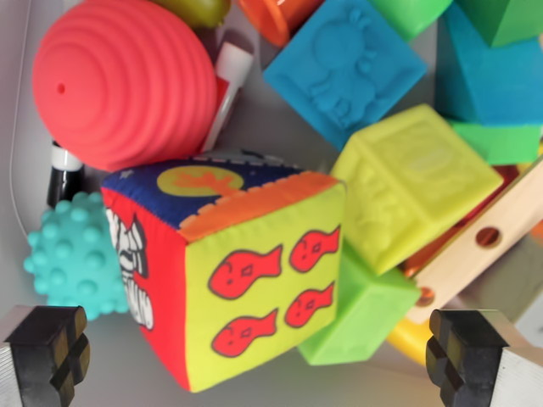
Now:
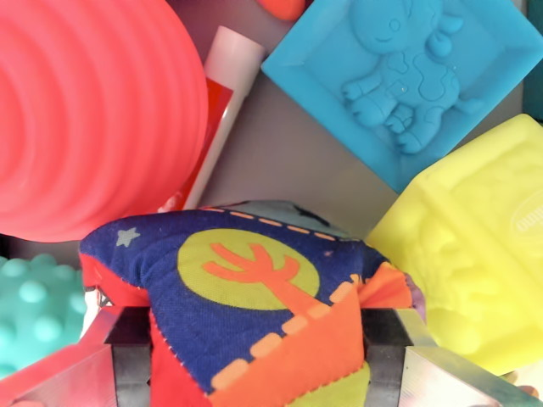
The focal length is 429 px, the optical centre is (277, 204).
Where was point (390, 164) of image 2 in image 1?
[337, 134]
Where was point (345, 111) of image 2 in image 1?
[309, 103]
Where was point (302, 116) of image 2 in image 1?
[287, 107]
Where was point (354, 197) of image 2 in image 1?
[322, 162]
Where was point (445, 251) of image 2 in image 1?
[369, 184]
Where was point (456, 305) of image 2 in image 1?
[376, 217]
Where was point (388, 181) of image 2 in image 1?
[336, 144]
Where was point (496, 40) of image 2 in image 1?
[395, 63]
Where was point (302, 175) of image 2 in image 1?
[287, 146]
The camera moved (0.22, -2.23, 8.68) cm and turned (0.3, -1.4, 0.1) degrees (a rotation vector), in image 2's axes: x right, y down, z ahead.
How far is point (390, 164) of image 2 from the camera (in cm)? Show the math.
In image 1: (337, 134)
Lens distortion: small
With the camera's turn undone = (337, 134) rotated by (-0.3, 1.4, -0.1) degrees = (348, 136)
Disparity in x = 348 - 390 = -42 px
Pixels from centre = 348 - 277 = 71 px
Depth = (focal length * move right - pixels from centre * move ahead) / disparity = (429 * 0.22 - 71 * 8.68) / (-42) = (94.38 - 616.28) / (-42) = -521.9 / (-42) = 12.4 cm
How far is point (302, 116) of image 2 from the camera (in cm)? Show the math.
In image 1: (287, 107)
Lens distortion: small
With the camera's turn undone = (287, 107) rotated by (-0.3, 1.4, -0.1) degrees = (297, 109)
Disparity in y = 109 - 116 = -7 px, too small to triangulate
Depth: about 16.7 cm
